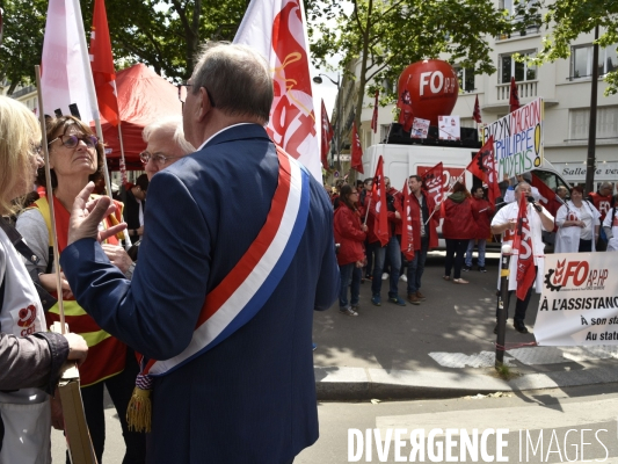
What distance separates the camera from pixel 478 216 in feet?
37.6

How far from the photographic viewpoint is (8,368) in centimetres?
146

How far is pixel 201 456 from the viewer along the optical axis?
1.58 meters

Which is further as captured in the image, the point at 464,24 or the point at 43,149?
the point at 464,24

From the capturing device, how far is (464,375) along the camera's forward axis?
5.66 meters

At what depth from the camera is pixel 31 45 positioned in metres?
14.9

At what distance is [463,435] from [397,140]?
30.0ft

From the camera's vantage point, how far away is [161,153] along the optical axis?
2763mm

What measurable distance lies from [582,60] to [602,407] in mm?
27678

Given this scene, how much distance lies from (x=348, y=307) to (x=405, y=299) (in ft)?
4.66

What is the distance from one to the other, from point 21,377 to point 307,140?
8.25 feet

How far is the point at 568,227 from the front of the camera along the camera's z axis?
1044cm

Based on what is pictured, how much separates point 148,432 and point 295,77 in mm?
2542

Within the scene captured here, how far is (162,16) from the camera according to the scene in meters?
17.0

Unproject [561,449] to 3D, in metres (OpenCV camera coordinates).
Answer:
(1.74, 1.50, 4.04)

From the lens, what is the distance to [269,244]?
1.59 m

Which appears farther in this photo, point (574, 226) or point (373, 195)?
point (574, 226)

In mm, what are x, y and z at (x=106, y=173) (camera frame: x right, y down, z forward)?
(-852, -246, 2438)

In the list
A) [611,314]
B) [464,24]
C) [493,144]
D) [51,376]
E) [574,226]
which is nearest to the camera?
[51,376]

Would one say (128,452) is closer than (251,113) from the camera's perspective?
No

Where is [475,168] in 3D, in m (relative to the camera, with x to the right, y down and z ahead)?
(2.50, -0.95, 8.78)

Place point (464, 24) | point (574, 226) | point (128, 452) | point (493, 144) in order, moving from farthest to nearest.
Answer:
point (464, 24), point (574, 226), point (493, 144), point (128, 452)

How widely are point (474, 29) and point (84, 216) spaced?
17307 millimetres
